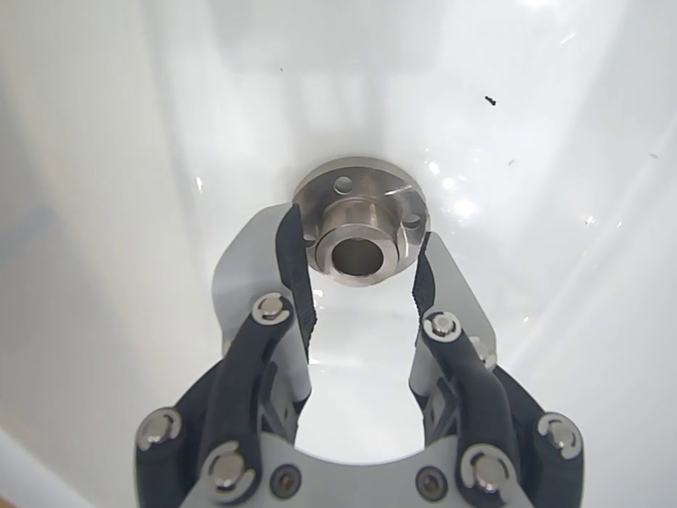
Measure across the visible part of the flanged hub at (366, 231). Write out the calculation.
Actual span ≈ 4.9 cm
Edges: (349, 157), (379, 283)
Span in the image = √((379 - 349)² + (283 - 157)²) = 130 px
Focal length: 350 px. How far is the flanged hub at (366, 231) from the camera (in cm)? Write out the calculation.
Distance from the camera = focal length × actual span / span in the image = 350 × 4.9 / 130 = 13.2 cm
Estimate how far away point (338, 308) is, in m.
0.175
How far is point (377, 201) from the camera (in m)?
0.127
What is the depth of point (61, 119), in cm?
11.9
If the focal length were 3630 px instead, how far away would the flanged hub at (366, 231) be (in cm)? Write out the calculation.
Distance from the camera = focal length × actual span / span in the image = 3630 × 4.9 / 130 = 136.8 cm
